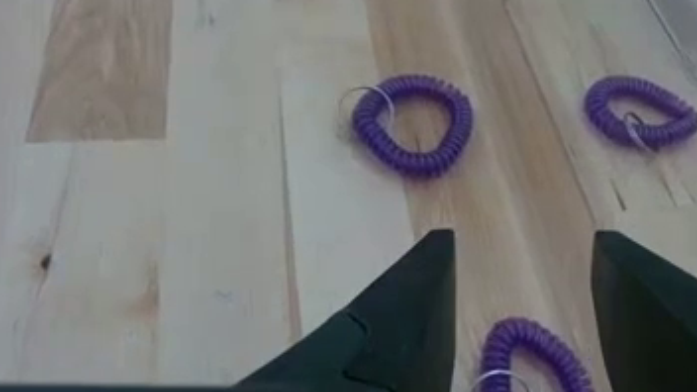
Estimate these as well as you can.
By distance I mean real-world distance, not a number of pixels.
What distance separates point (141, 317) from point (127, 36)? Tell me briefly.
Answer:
12.5 cm
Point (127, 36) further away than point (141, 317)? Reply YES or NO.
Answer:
YES
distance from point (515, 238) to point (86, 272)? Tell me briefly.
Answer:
roughly 14.6 cm
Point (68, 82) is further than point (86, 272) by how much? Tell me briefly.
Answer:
Roughly 4.3 cm farther from the camera.
